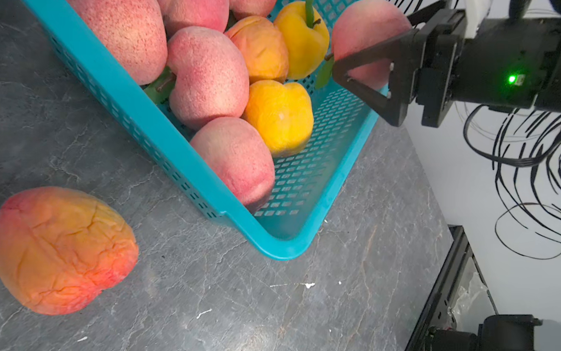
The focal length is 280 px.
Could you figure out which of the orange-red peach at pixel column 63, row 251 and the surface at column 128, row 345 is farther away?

the surface at column 128, row 345

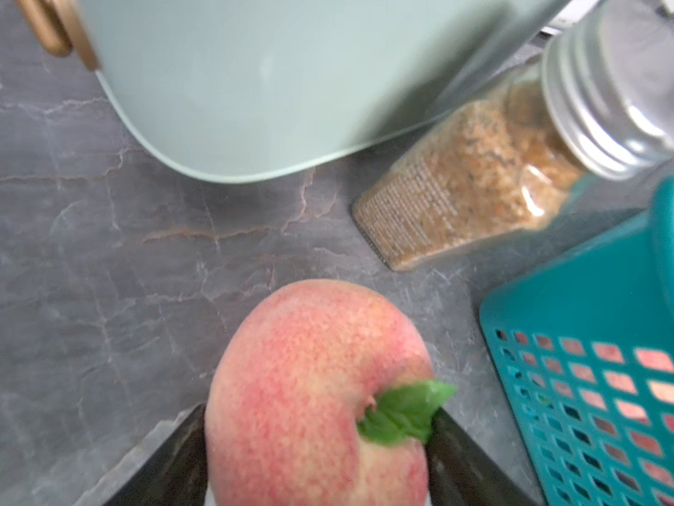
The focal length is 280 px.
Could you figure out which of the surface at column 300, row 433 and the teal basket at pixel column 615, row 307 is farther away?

the teal basket at pixel column 615, row 307

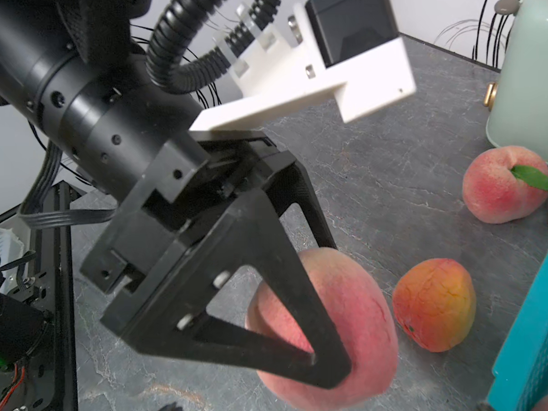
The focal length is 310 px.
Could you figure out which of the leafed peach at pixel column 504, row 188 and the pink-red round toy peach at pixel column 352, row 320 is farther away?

the leafed peach

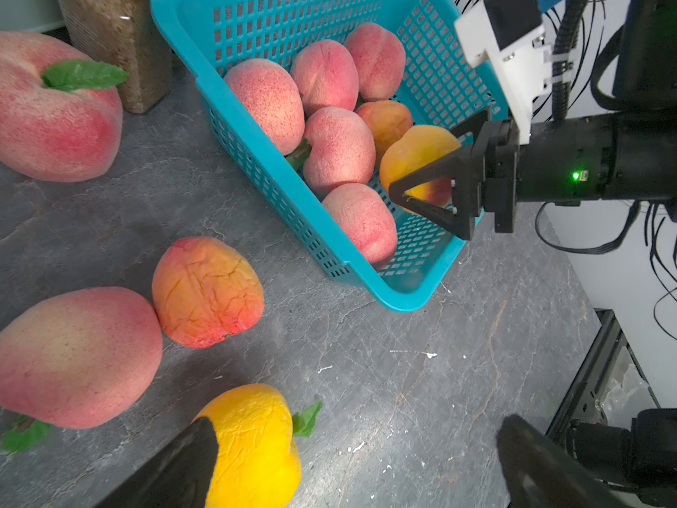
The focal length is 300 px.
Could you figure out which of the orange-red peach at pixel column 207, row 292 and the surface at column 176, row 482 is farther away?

the orange-red peach at pixel column 207, row 292

